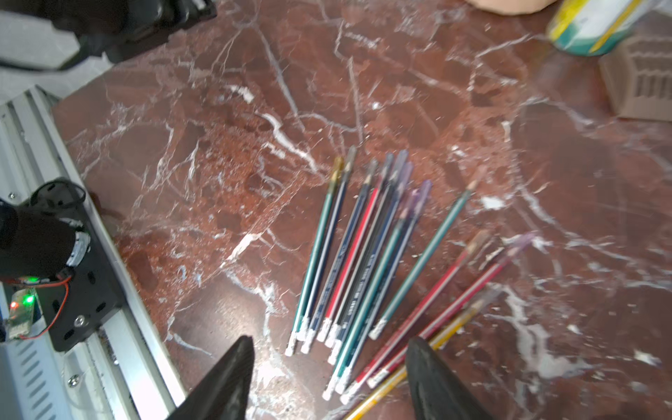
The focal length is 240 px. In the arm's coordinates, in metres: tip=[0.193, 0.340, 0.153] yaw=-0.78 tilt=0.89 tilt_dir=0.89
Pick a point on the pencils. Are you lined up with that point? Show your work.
Pencils: at (363, 262)
Where the gripper would land, going straight down: (348, 335)
Error right in the image: about 0.016 m
Error up in the image: about 0.061 m
Image right, in the arm's axes = (cos(yaw), sin(yaw)) = (cos(-0.78), sin(-0.78)) = (0.711, -0.703)
Image up, in the arm's axes = (-sin(yaw), cos(yaw)) = (0.703, 0.711)
Move = error right * image right + error up * image up = 0.016 * (0.711, -0.703) + 0.061 * (0.703, 0.711) = (0.054, 0.032) m
New position = tip + move = (0.193, 0.340) + (0.054, 0.032) = (0.247, 0.372) m
Distance to move = sqrt(0.054^2 + 0.032^2) = 0.063 m
Lined up (within 0.02 m)? 0.063 >= 0.02, so no
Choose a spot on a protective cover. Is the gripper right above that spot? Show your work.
Protective cover: at (424, 189)
Where the gripper would land, going straight down: (348, 335)
Error right in the image: about 0.084 m
Error up in the image: about 0.132 m
Image right, in the arm's axes = (cos(yaw), sin(yaw)) = (cos(-0.78), sin(-0.78)) = (0.711, -0.703)
Image up, in the arm's axes = (-sin(yaw), cos(yaw)) = (0.703, 0.711)
Move = error right * image right + error up * image up = 0.084 * (0.711, -0.703) + 0.132 * (0.703, 0.711) = (0.153, 0.035) m
New position = tip + move = (0.193, 0.340) + (0.153, 0.035) = (0.346, 0.375) m
Distance to move = sqrt(0.153^2 + 0.035^2) = 0.157 m
Lined up (within 0.02 m)? 0.157 >= 0.02, so no
